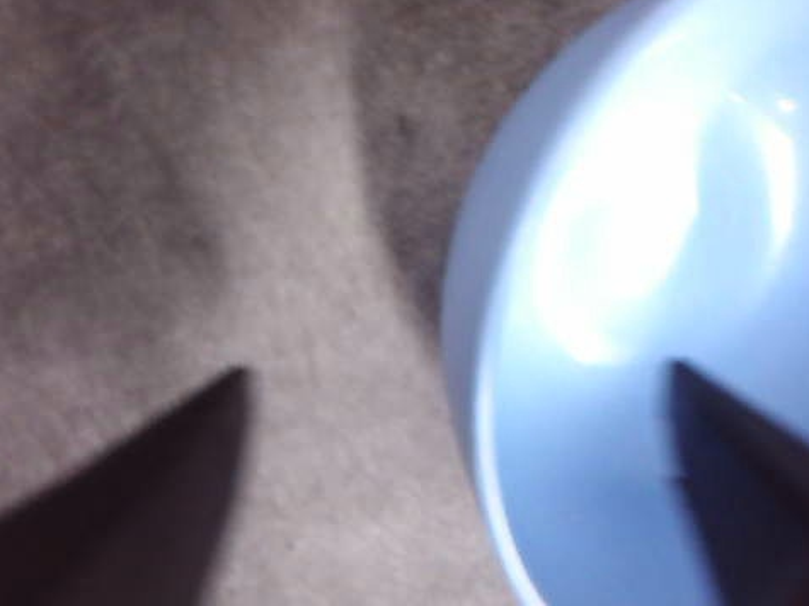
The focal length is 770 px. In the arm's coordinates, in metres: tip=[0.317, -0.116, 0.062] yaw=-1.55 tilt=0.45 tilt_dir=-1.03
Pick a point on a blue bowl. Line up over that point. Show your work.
Blue bowl: at (741, 181)
Going straight down, the gripper lands at: (466, 384)
Error right in the image ≈ 0.083 m
Error up in the image ≈ 0.025 m
Image right, in the arm's axes = (cos(yaw), sin(yaw)) = (cos(-1.55), sin(-1.55)) = (0.021, -1.000)
Image up, in the arm's axes = (-sin(yaw), cos(yaw)) = (1.000, 0.021)
Move = error right * image right + error up * image up = 0.083 * (0.021, -1.000) + 0.025 * (1.000, 0.021) = (0.027, -0.082) m
Target = tip + move = (0.317, -0.116) + (0.027, -0.082) = (0.344, -0.198) m
Distance to move = sqrt(0.027^2 + (-0.082)^2) = 0.086 m
Lined up before moving (within 0.02 m)? 0.086 >= 0.02, so no
